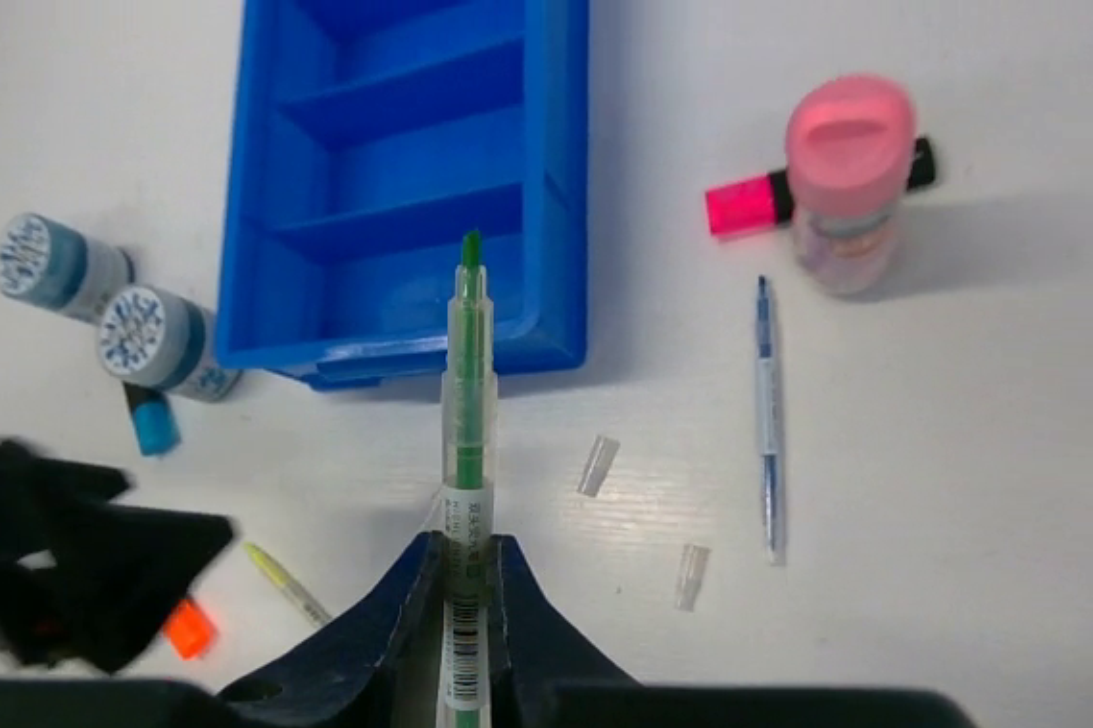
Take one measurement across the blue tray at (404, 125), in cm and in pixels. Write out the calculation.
True size ≈ 20.4 cm
Edge pixels: (229, 194), (584, 194)
Size in pixels = 584 - 229 = 355 px
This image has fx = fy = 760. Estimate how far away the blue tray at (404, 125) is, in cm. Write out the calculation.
Distance = focal length · true size / size in pixels = 760 · 20.4 / 355 = 43.7 cm
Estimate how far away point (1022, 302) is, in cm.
33.4
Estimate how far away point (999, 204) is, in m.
0.343
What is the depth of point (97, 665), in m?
0.285
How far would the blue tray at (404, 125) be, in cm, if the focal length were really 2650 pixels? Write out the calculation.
Distance = focal length · true size / size in pixels = 2650 · 20.4 / 355 = 152.3 cm
